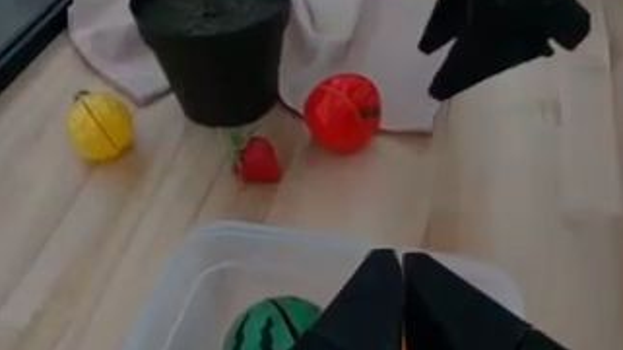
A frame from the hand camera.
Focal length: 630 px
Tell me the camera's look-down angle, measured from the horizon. Approximately 45 deg
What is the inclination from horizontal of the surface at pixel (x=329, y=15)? Approximately 3 deg
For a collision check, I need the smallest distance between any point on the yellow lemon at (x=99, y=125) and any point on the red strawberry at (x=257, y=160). Approximately 0.090 m
